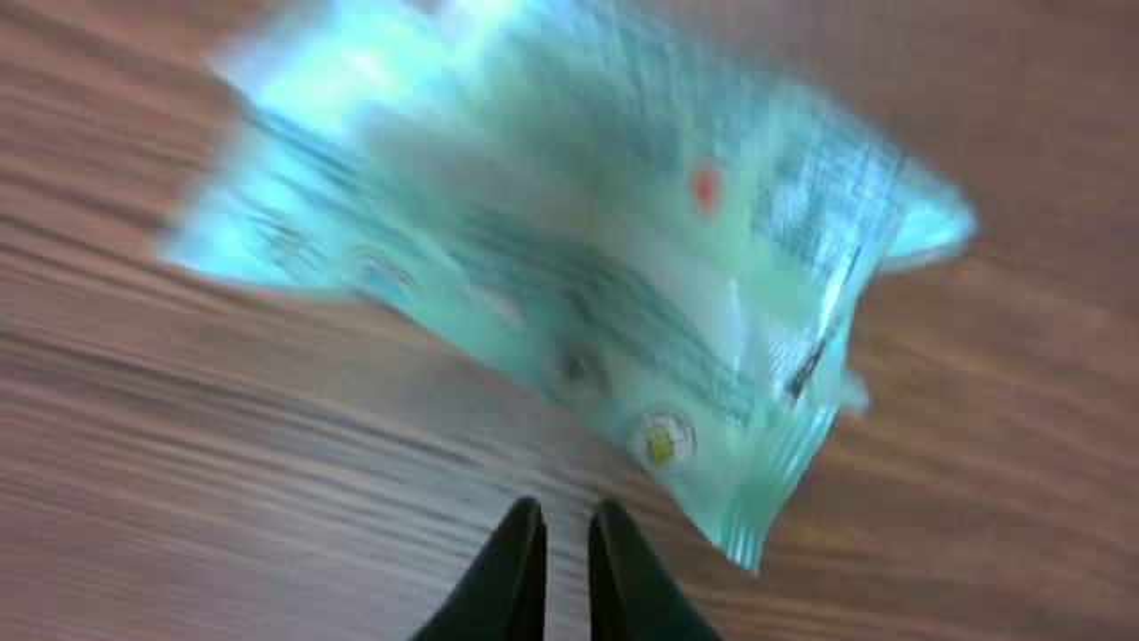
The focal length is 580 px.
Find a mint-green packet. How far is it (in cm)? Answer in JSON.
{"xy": [643, 257], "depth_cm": 12.4}
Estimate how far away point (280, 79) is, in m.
0.118
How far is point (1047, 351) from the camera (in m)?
0.133
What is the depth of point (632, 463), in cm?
13.9
